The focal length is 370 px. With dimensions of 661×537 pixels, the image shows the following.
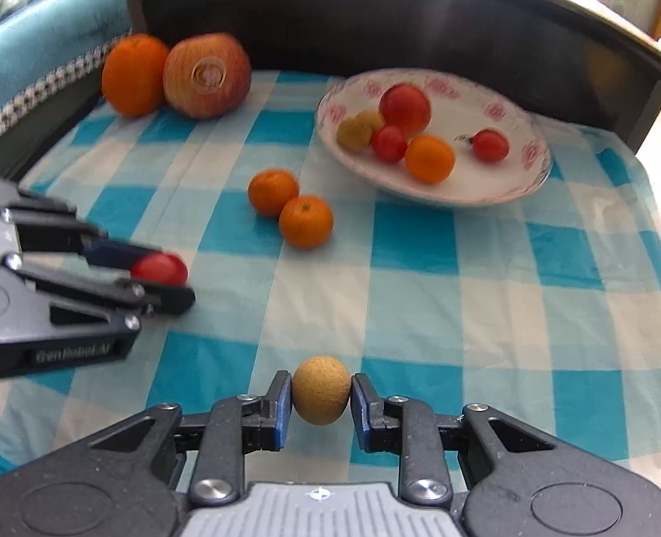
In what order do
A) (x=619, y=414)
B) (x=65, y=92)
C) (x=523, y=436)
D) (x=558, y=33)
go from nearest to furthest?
(x=523, y=436), (x=619, y=414), (x=558, y=33), (x=65, y=92)

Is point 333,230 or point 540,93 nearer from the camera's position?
point 333,230

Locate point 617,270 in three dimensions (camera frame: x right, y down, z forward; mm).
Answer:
(205, -3, 203)

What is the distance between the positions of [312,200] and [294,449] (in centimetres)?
13.7

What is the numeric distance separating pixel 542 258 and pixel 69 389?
30.5cm

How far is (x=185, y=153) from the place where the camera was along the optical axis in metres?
0.276

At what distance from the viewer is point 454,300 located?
0.657ft

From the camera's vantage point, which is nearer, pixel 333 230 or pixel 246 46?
pixel 333 230

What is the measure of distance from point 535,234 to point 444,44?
0.202m

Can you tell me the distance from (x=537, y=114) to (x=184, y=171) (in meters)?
0.341

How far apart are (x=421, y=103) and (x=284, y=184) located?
0.124 metres

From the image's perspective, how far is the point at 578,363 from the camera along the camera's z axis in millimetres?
171

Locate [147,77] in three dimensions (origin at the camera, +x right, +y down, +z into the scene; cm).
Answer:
(-16.3, -17.7, 27.0)

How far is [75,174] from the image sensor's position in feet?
0.841

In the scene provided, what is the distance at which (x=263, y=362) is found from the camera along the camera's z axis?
0.595ft

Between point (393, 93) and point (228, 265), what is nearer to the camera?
point (228, 265)

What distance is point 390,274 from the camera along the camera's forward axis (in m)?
0.211

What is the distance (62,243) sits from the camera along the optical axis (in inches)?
5.97

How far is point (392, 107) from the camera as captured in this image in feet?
0.832

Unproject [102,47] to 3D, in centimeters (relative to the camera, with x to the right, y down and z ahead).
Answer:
(-29.4, -29.9, 34.7)

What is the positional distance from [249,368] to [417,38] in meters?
0.320

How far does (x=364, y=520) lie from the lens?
47 millimetres

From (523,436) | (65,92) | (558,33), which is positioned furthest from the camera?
(65,92)
